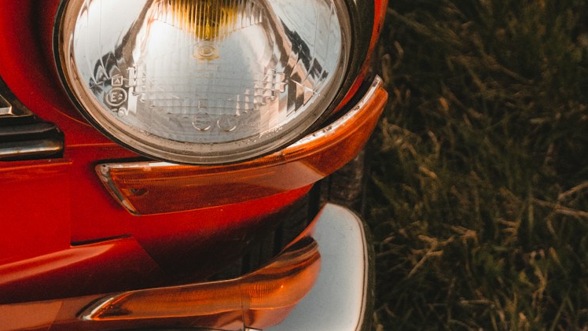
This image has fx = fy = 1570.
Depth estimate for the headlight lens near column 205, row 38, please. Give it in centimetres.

about 97.3 cm

